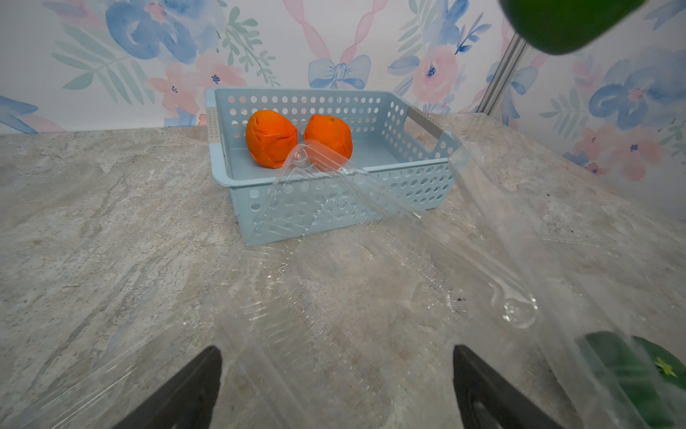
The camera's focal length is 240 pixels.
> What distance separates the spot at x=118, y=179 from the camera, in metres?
Its depth is about 0.297 metres.
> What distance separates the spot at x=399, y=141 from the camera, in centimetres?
The camera is 41.6 centimetres from the spot at x=399, y=141.
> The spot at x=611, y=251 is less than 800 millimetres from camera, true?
Yes
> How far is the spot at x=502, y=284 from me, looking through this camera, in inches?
Estimated at 10.7 inches.
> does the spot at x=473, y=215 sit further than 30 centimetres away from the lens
Yes
